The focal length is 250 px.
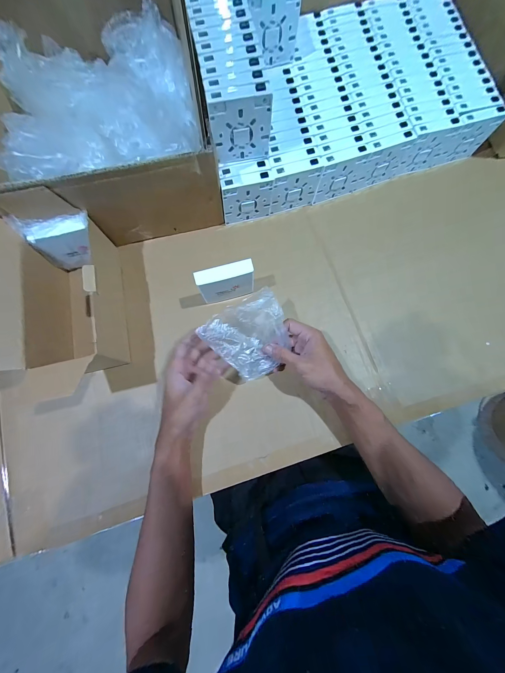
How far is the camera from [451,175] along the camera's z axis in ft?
1.705

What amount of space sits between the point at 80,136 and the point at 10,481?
0.526m

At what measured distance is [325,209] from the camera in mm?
489

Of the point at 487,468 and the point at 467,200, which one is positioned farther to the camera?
the point at 487,468

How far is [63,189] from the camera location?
320 mm

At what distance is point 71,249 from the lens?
401 mm

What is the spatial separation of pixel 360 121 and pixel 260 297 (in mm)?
364

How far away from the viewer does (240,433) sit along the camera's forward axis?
401mm

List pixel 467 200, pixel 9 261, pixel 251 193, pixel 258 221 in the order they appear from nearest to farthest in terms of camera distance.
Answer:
pixel 9 261
pixel 251 193
pixel 258 221
pixel 467 200

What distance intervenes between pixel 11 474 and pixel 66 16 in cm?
69.7

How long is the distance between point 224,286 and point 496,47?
687 mm

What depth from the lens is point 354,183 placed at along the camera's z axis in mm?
471

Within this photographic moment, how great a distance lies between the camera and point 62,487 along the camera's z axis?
36.6cm

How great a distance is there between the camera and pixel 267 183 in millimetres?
400

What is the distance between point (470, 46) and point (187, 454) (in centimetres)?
85.8

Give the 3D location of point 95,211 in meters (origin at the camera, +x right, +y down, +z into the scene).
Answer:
(-0.232, -0.185, 0.366)

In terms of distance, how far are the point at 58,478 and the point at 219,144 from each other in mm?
549

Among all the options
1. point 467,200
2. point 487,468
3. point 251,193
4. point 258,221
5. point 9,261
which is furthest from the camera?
point 487,468

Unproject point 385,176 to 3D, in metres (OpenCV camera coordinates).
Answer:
(0.261, -0.315, 0.490)

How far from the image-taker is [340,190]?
47.5 centimetres

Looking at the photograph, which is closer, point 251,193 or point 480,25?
point 251,193

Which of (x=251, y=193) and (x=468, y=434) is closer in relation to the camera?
(x=251, y=193)

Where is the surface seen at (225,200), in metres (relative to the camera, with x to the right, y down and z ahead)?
(-0.044, -0.227, 0.415)
